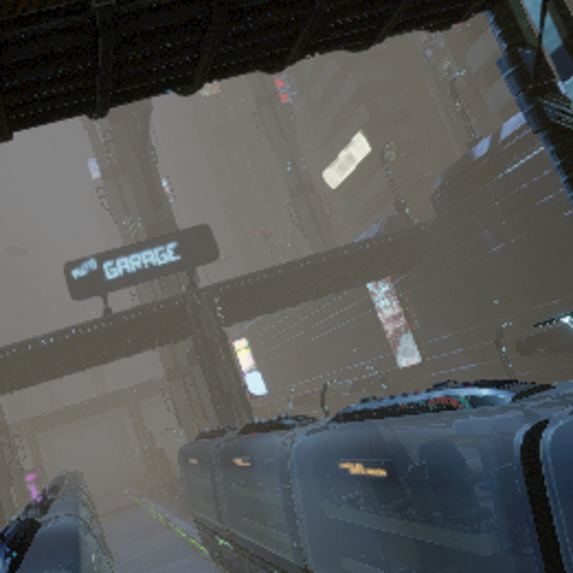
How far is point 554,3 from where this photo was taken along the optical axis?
39.6ft

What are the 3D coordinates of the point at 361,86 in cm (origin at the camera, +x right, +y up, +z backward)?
(605, 1788, -6636)

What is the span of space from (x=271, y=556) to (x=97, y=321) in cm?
2007

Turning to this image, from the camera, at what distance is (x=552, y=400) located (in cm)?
3594

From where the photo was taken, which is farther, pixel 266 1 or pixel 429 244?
pixel 429 244

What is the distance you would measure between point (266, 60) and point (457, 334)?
33055mm

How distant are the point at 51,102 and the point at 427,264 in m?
35.0

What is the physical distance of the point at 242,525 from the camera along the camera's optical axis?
74.5 ft

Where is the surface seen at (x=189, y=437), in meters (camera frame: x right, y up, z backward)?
(-7.93, -12.14, -55.50)

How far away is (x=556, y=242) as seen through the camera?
32750 mm

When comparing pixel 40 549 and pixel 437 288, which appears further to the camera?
pixel 437 288

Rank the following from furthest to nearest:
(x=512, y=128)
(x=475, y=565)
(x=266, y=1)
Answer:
(x=512, y=128), (x=475, y=565), (x=266, y=1)

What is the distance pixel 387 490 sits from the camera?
12169 millimetres

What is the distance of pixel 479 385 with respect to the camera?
989cm

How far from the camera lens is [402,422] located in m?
39.4

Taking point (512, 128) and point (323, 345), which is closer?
point (512, 128)

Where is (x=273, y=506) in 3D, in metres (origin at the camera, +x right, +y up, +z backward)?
(-0.57, -7.13, -23.02)

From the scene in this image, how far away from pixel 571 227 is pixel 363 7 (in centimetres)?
2427

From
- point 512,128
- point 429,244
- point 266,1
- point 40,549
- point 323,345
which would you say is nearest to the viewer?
point 266,1

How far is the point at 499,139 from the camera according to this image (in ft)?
116

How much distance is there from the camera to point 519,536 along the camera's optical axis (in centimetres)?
904

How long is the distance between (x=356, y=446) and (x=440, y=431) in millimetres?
32058

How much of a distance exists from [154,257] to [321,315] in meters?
25.0
